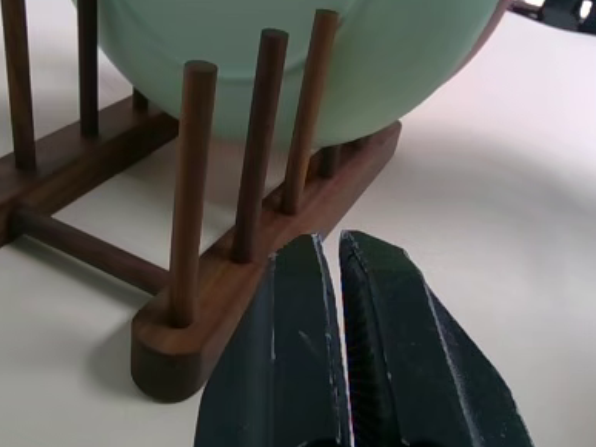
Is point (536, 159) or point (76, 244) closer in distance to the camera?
point (76, 244)

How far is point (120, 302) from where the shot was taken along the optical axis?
207mm

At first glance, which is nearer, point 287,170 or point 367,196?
point 287,170

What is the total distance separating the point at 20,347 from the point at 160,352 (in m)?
0.050

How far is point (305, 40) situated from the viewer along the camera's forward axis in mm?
211

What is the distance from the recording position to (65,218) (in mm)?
240

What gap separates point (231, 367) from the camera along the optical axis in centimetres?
6.8

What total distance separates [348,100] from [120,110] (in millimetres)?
123

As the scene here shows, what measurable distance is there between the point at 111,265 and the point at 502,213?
0.639 ft

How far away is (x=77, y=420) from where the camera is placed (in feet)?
0.549

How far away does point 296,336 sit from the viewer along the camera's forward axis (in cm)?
7.0

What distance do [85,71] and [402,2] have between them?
13.2cm

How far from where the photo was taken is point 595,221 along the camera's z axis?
318 mm

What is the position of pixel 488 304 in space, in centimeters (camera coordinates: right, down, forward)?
(7.6, 3.2, 24.6)

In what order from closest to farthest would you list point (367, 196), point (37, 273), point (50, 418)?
1. point (50, 418)
2. point (37, 273)
3. point (367, 196)

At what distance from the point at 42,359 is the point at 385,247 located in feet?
0.437

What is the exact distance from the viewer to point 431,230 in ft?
0.927

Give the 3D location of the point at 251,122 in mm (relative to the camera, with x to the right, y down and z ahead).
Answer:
(-14, -30, 180)

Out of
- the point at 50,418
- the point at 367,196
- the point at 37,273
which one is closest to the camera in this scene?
the point at 50,418

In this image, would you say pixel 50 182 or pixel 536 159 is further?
pixel 536 159

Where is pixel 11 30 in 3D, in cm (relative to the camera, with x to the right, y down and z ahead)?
(-9.9, -6.7, 20.2)

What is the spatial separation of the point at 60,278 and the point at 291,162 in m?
0.092

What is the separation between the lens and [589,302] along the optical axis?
0.846 feet
